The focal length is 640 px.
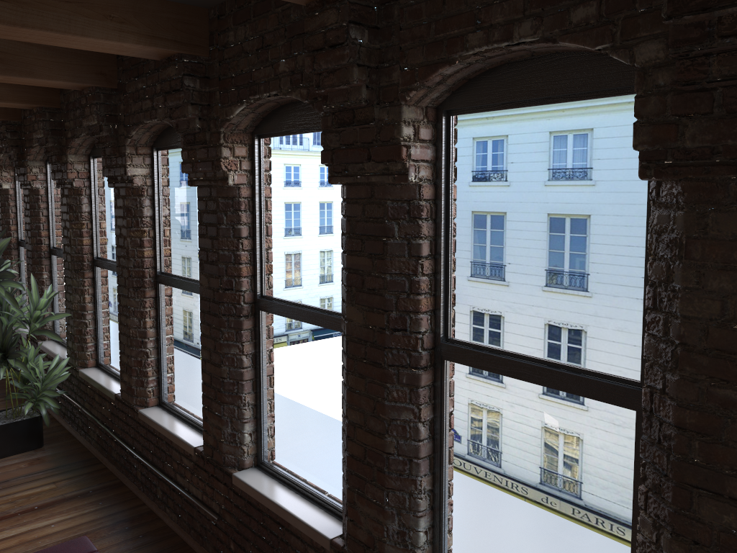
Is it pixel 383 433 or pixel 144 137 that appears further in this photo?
pixel 144 137

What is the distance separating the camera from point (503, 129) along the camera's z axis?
2409mm

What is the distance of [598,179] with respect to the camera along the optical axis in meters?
2.13

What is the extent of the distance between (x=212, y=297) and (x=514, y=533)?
2.21 m

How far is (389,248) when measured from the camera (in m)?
2.65

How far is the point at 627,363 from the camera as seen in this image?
6.85ft

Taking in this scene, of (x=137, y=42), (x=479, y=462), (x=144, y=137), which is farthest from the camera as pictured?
(x=144, y=137)

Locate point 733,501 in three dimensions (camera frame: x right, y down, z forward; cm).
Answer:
(97, 67, 169)

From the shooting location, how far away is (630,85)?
6.52ft

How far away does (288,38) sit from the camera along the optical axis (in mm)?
3038

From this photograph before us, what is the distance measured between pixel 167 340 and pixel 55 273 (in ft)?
9.81

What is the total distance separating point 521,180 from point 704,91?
793mm

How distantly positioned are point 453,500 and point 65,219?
488 cm

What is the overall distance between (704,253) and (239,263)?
2.62 m

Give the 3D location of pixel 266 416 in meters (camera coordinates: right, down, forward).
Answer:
(-0.61, 1.01, 3.79)

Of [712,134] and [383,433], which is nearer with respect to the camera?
[712,134]

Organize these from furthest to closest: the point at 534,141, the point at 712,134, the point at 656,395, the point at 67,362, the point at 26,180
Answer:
the point at 26,180 > the point at 67,362 > the point at 534,141 > the point at 656,395 > the point at 712,134

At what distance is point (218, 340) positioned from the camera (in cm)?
384

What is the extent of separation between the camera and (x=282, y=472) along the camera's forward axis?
369 cm

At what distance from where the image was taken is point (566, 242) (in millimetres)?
2232

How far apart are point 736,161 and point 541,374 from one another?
1000 millimetres

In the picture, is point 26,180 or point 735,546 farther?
point 26,180

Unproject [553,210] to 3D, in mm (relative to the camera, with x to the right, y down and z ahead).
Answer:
(658, -129, 2264)
